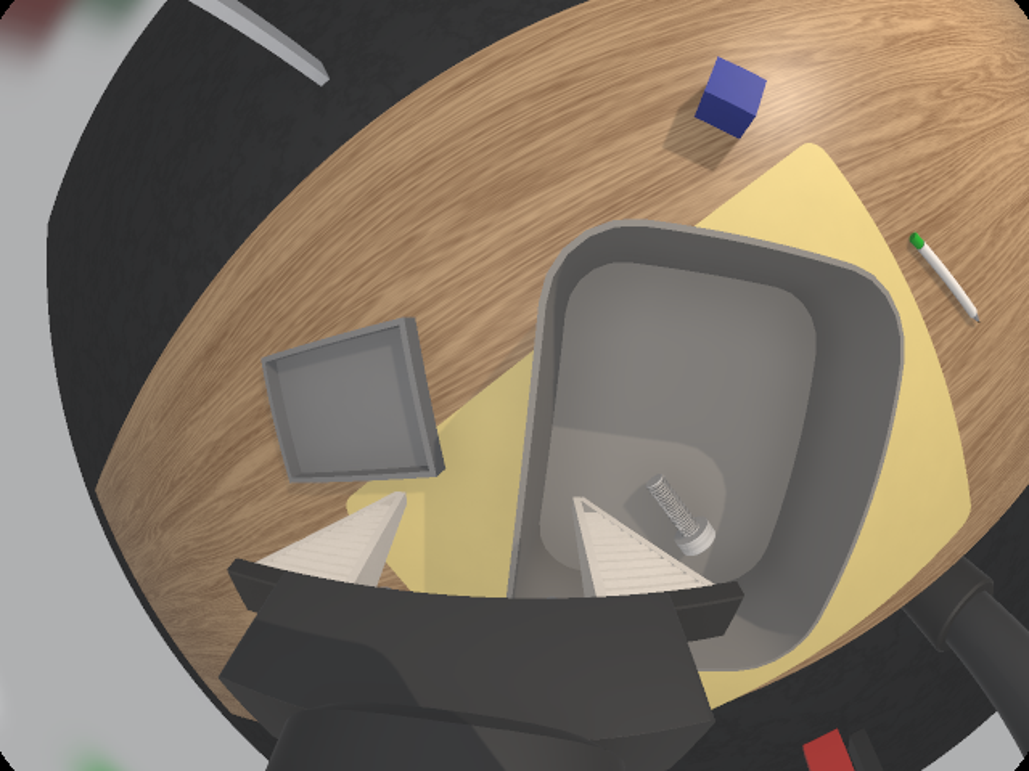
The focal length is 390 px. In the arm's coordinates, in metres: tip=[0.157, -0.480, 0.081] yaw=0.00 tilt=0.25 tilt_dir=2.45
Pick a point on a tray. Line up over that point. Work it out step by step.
Tray: at (354, 407)
Going straight down, the gripper lands at: (538, 425)
Offset right in the image ~ -0.123 m
Offset up in the image ~ 0.004 m
Image right, in the arm's axes = (cos(yaw), sin(yaw)) = (cos(0.00), sin(0.00)) = (1.000, 0.000)
Image up, in the arm's axes = (-sin(yaw), cos(yaw)) = (0.000, 1.000)
Move = offset right * image right + offset up * image up = -0.123 * (1.000, 0.000) + 0.004 * (0.000, 1.000) = (-0.123, 0.004) m
Goal = tip + move = (0.157, -0.480) + (-0.123, 0.004) = (0.034, -0.476) m
Distance to move = sqrt((-0.123)**2 + 0.004**2) = 0.123 m
Lined up before moving (within 0.02 m)? 0.123 >= 0.02, so no
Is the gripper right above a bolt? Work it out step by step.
Bolt: at (690, 529)
Going straight down, the gripper lands at: (538, 425)
Offset right in the image ~ 0.092 m
Offset up in the image ~ -0.052 m
Image right, in the arm's axes = (cos(yaw), sin(yaw)) = (cos(0.00), sin(0.00)) = (1.000, 0.000)
Image up, in the arm's axes = (-sin(yaw), cos(yaw)) = (0.000, 1.000)
Move = offset right * image right + offset up * image up = 0.092 * (1.000, 0.000) + (-0.052) * (0.000, 1.000) = (0.092, -0.052) m
Goal = tip + move = (0.157, -0.480) + (0.092, -0.052) = (0.249, -0.532) m
Distance to move = sqrt(0.092**2 + (-0.052)**2) = 0.106 m
Lined up (within 0.02 m)? 0.106 >= 0.02, so no
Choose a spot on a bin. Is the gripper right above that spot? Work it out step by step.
Bin: at (709, 416)
Going straight down, the gripper lands at: (538, 425)
Offset right in the image ~ 0.099 m
Offset up in the image ~ 0.010 m
Image right, in the arm's axes = (cos(yaw), sin(yaw)) = (cos(0.00), sin(0.00)) = (1.000, 0.000)
Image up, in the arm's axes = (-sin(yaw), cos(yaw)) = (0.000, 1.000)
Move = offset right * image right + offset up * image up = 0.099 * (1.000, 0.000) + 0.010 * (0.000, 1.000) = (0.099, 0.010) m
Goal = tip + move = (0.157, -0.480) + (0.099, 0.010) = (0.256, -0.470) m
Distance to move = sqrt(0.099**2 + 0.010**2) = 0.100 m
Lined up (within 0.02 m)? 0.100 >= 0.02, so no
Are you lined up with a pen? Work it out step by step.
Pen: at (944, 275)
Going straight down, the gripper lands at: (538, 425)
Offset right in the image ~ 0.287 m
Offset up in the image ~ 0.112 m
Image right, in the arm's axes = (cos(yaw), sin(yaw)) = (cos(0.00), sin(0.00)) = (1.000, 0.000)
Image up, in the arm's axes = (-sin(yaw), cos(yaw)) = (0.000, 1.000)
Move = offset right * image right + offset up * image up = 0.287 * (1.000, 0.000) + 0.112 * (0.000, 1.000) = (0.287, 0.112) m
Goal = tip + move = (0.157, -0.480) + (0.287, 0.112) = (0.444, -0.368) m
Distance to move = sqrt(0.287**2 + 0.112**2) = 0.308 m
Lined up (within 0.02 m)? 0.308 >= 0.02, so no
